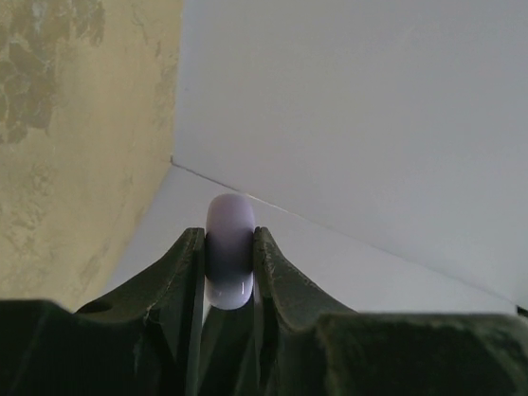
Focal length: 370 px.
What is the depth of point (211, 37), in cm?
54.8
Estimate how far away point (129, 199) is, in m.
0.609
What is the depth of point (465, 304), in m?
0.879
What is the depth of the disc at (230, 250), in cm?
14.2
